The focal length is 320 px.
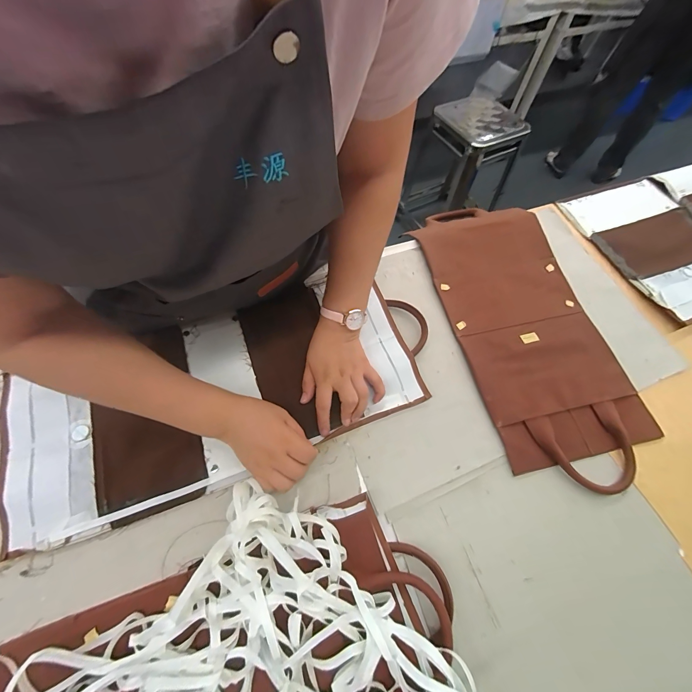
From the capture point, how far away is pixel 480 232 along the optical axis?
1.928 feet

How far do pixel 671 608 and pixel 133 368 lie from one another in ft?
2.20

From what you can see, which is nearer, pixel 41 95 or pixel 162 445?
pixel 41 95

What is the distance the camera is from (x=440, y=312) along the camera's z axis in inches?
20.55

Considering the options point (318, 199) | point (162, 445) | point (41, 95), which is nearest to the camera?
point (41, 95)

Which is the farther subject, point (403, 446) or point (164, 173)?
point (403, 446)

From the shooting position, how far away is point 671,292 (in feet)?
1.78

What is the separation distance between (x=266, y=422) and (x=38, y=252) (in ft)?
0.79

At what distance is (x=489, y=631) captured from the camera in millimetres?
346

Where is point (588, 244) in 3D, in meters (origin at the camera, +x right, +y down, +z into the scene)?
(0.464, -0.194, 0.604)

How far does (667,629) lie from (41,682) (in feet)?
2.17

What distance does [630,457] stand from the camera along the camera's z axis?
423 mm

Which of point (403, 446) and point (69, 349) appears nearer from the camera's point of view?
point (69, 349)

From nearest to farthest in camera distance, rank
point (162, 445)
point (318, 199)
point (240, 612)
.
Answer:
1. point (318, 199)
2. point (240, 612)
3. point (162, 445)

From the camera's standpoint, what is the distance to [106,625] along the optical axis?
0.33m

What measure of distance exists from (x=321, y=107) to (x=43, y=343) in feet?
0.96

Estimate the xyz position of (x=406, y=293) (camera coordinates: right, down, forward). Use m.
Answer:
(0.101, -0.087, 0.529)

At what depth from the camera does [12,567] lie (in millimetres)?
346

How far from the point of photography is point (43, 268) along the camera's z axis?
0.656 ft

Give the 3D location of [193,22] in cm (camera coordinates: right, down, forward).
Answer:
(-7.1, -15.1, 14.7)

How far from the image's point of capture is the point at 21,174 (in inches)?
5.80

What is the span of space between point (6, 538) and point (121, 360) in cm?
25.3

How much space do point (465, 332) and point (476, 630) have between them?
1.218 feet
